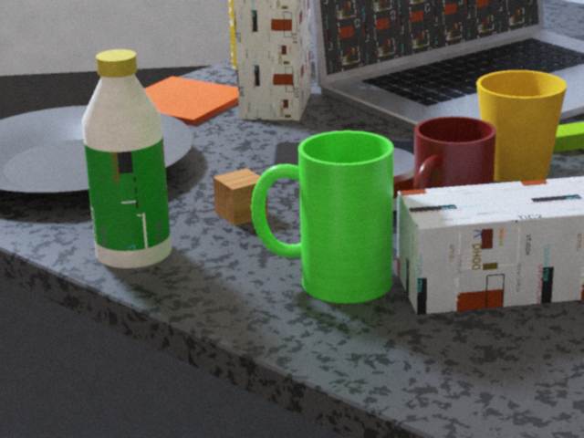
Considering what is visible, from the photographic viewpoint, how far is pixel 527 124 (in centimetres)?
106.0

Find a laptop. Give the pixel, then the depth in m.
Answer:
(434, 54), 1.421 m

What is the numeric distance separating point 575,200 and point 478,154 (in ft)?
0.35

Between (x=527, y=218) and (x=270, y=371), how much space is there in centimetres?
21.3

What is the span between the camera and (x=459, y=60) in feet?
4.60

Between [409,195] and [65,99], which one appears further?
[65,99]

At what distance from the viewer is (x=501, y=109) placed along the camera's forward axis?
106.1 cm

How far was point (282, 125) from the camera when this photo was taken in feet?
4.12

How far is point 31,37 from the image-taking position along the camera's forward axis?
3.99 meters

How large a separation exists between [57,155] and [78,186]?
88 mm

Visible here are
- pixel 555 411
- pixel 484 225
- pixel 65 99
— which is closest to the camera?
pixel 555 411

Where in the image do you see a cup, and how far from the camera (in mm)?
(522, 120), 1059 mm

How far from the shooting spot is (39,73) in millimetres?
4043

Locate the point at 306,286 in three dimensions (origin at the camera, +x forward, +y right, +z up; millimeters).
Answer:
(914, 11, -51)

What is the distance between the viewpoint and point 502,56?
1412 millimetres

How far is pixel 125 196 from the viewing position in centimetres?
93.5

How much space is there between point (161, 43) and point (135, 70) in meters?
3.16

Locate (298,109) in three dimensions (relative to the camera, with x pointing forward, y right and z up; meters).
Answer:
(1.260, 0.007, 0.113)

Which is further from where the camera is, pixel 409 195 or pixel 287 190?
pixel 287 190
